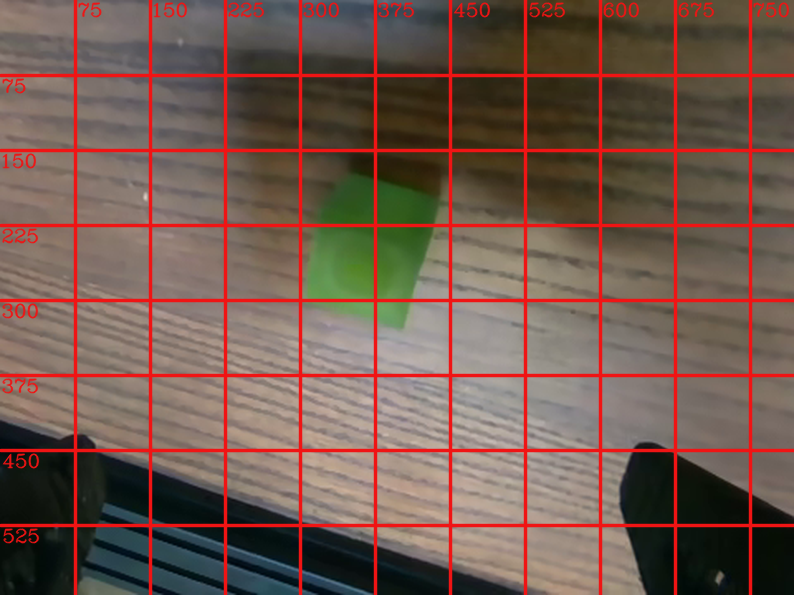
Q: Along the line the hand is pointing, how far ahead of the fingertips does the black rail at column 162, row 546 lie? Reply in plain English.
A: 3.1in more.
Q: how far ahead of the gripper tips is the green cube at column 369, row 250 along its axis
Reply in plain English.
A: 1.6in.
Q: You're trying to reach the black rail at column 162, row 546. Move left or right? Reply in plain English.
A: Left, judging by the image.
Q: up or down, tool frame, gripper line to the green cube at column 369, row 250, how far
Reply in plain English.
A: Approximately 1.0in up.
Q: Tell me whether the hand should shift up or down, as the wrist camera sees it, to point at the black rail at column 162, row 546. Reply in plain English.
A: Down, toward the black rail at column 162, row 546.
